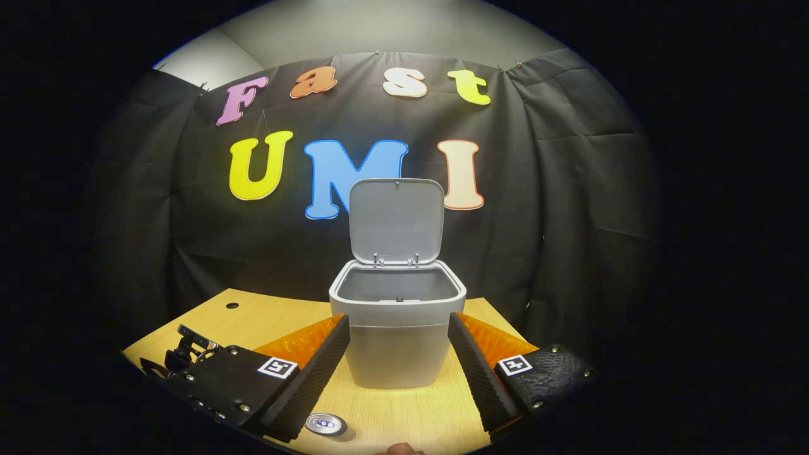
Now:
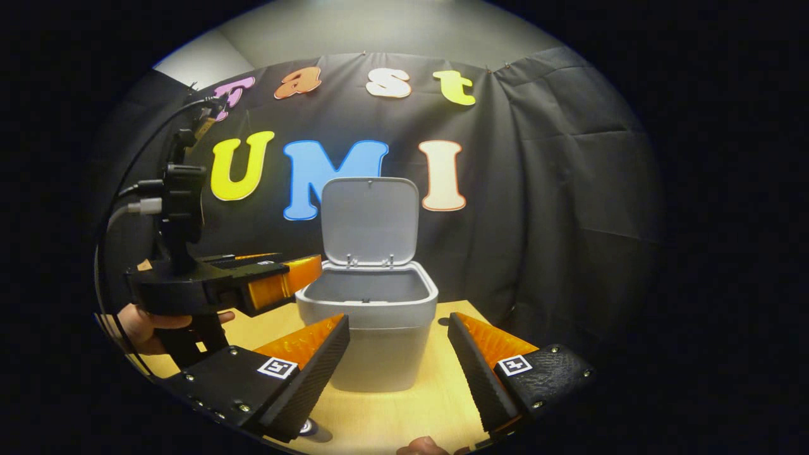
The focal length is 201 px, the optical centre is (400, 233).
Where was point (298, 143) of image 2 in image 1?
[318, 142]
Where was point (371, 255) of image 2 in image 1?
[398, 254]
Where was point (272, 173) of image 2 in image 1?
[292, 172]
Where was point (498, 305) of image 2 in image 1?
[513, 303]
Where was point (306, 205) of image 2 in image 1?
[328, 204]
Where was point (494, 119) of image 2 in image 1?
[509, 118]
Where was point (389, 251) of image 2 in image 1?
[414, 250]
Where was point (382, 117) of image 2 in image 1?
[400, 116]
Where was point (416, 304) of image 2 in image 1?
[445, 302]
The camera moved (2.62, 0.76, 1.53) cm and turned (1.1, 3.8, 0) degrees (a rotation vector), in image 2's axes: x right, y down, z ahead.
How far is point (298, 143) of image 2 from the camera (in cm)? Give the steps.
Same point in image 1: (318, 142)
Lens distortion: too large to triangulate
Estimated depth ≈ 57.4 cm
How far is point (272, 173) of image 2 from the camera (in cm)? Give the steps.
Same point in image 1: (292, 172)
Lens distortion: too large to triangulate
Estimated depth ≈ 57.1 cm
